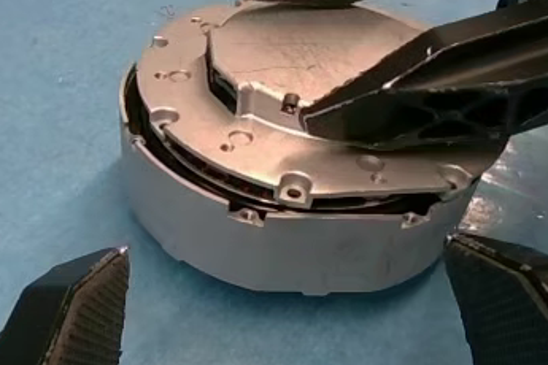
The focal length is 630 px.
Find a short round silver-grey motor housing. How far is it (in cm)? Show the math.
Position in the image: (267, 205)
Edge pixels: (123, 149), (501, 149)
Apparent span = 501 - 123 = 378 px
True span ~ 8.4 cm
Depth = focal length * true span / apparent span = 630 * 8.4 / 378 = 14.0 cm
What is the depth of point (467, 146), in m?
0.134
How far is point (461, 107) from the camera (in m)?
0.117
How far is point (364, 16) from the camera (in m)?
0.160
